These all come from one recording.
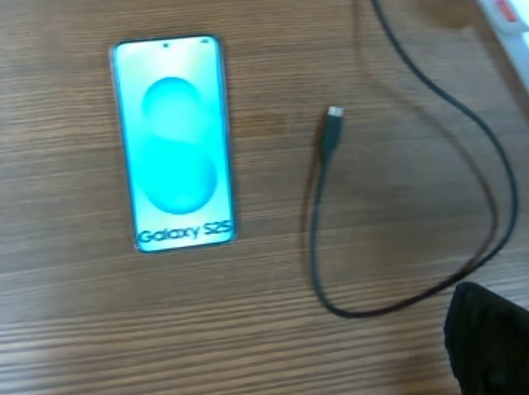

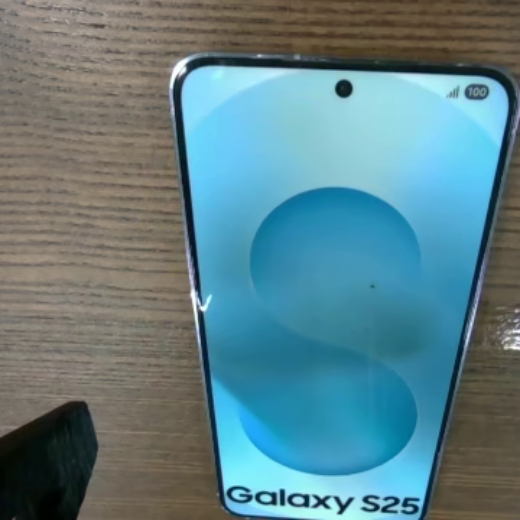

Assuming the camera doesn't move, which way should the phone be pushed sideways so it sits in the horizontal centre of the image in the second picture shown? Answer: left
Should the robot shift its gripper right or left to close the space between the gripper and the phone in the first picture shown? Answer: left
